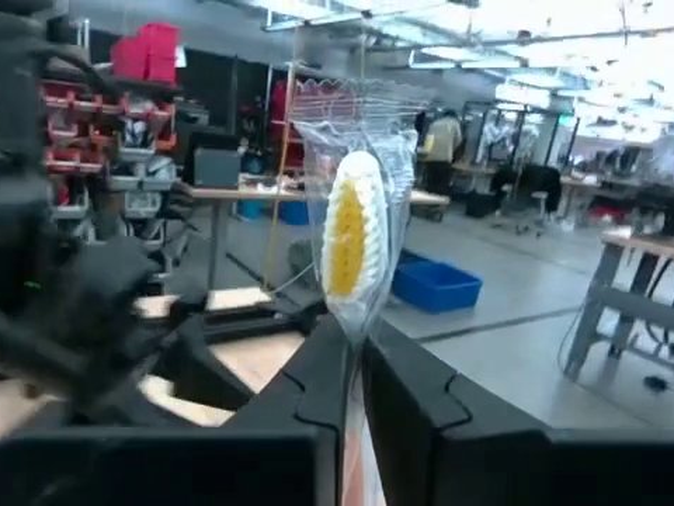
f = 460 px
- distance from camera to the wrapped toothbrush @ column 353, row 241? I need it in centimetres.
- 10 centimetres
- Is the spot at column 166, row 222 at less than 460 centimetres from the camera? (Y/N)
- Y
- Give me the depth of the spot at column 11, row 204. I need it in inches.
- 9 inches
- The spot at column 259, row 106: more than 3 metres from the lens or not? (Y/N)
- Y
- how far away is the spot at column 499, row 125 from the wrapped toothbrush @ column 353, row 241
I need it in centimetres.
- 621 centimetres
